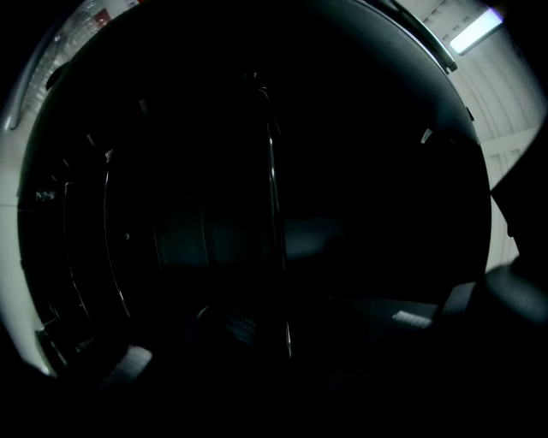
Depth of the point at 293,243 from the viewer? (in metres) Digits only. Answer: 0.329
